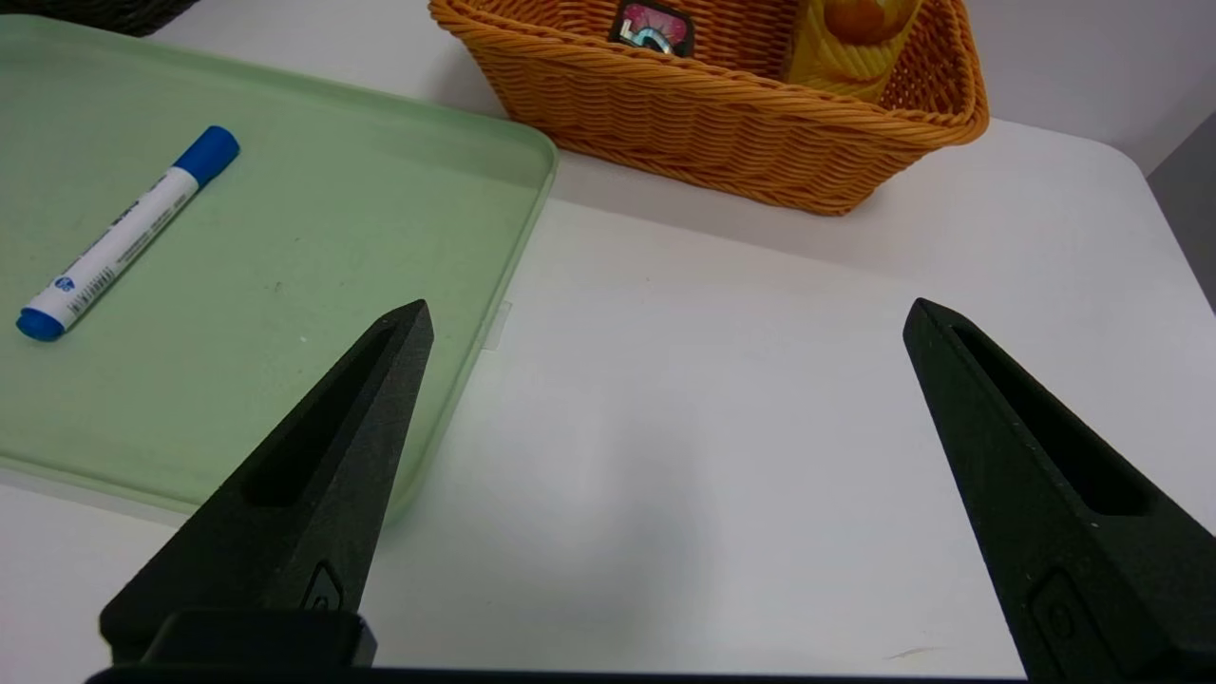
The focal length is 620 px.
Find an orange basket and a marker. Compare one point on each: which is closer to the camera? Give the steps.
Orange basket: at (698, 120), depth ≈ 33.0 cm
Marker: at (78, 286), depth ≈ 26.9 cm
Compare the depths: 26.9 < 33.0
Closer: marker
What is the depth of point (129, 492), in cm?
23.2
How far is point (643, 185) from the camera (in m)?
0.377
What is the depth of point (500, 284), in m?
0.312
